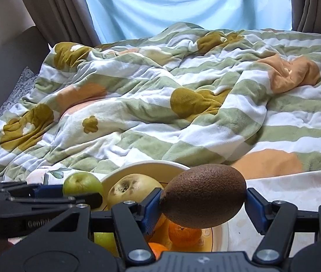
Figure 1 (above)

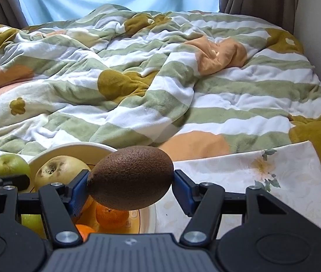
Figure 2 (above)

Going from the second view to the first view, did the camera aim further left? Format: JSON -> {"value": "yes"}
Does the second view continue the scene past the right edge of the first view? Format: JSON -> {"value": "yes"}
